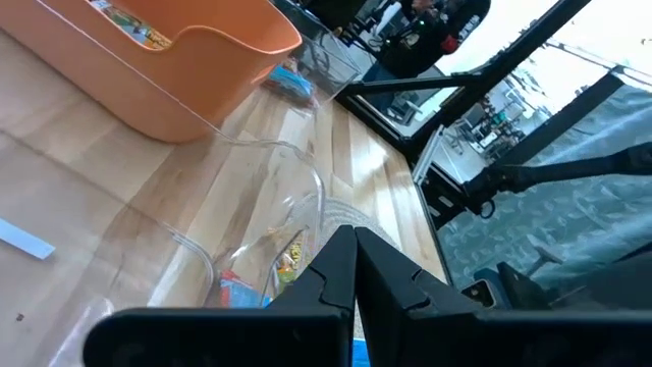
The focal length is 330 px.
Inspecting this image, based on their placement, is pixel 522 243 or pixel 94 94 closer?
pixel 94 94

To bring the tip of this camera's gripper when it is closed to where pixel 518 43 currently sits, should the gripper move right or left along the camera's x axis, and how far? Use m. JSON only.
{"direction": "right", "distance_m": 0.334}

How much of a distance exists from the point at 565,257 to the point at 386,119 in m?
1.72

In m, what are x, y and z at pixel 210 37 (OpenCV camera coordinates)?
(-0.075, -0.095, 0.209)

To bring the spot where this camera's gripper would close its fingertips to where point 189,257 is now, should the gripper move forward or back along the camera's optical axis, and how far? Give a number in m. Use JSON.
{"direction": "forward", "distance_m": 0.114}

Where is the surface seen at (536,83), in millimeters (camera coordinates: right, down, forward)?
(2379, -1189, 3741)

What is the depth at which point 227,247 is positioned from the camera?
25.0cm

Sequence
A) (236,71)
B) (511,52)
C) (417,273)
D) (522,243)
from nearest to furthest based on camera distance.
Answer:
(417,273)
(236,71)
(511,52)
(522,243)

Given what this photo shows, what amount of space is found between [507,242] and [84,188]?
2.36 m

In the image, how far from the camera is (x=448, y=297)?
6.2 centimetres

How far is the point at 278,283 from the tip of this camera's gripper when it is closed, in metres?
0.16

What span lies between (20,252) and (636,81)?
9.052ft

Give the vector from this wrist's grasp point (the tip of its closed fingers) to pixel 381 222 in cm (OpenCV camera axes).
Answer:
(6.3, 3.0, 34.6)

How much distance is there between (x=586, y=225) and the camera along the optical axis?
182.7 centimetres

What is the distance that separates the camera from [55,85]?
244mm

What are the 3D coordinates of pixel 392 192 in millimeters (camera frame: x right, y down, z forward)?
(109, 9, 564)

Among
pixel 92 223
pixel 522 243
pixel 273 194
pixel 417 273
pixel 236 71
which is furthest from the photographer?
pixel 522 243

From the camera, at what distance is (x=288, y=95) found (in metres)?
0.53

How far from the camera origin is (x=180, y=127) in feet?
0.86

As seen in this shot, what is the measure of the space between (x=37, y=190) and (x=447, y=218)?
2.756 feet

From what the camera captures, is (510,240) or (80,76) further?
(510,240)

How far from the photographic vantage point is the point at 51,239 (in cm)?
17.6

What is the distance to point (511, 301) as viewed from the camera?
60.89 inches

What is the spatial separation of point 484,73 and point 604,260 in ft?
5.52

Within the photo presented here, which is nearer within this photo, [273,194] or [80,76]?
[80,76]

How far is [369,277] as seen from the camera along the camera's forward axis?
8.0 cm

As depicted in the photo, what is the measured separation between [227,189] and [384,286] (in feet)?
0.81
